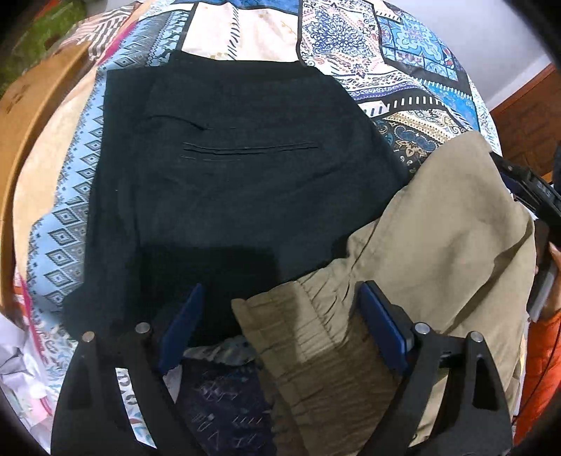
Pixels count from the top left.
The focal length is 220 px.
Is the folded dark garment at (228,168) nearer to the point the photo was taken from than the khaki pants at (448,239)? no
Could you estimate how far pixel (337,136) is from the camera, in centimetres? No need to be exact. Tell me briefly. The z-distance from the camera to pixel (337,136) is 16 cm.
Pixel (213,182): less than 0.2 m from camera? yes
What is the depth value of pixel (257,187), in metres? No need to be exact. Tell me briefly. Along the camera's viewing axis, pixel (257,187) is 0.14 m out.
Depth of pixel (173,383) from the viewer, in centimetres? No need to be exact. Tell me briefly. The distance from the camera to pixel (173,383) is 10 cm.
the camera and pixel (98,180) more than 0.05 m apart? yes
